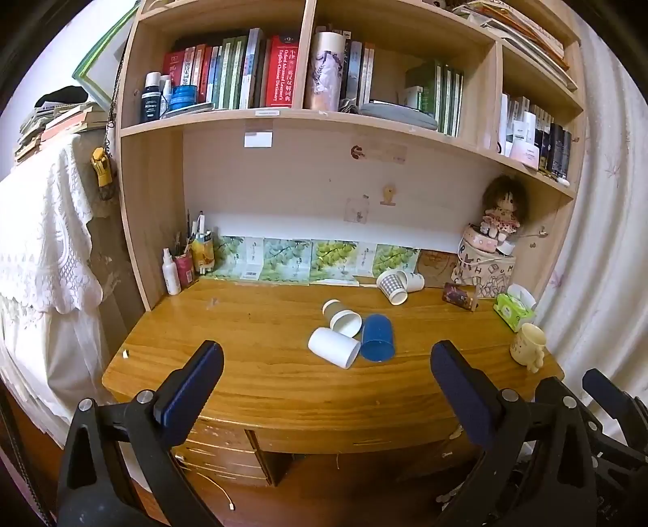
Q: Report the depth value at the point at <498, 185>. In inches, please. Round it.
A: 27 inches
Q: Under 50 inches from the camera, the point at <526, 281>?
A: yes
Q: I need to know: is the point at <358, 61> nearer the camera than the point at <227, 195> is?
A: yes
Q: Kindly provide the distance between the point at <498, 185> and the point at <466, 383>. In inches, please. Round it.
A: 36 inches
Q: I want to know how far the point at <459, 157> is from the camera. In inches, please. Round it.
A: 28 inches
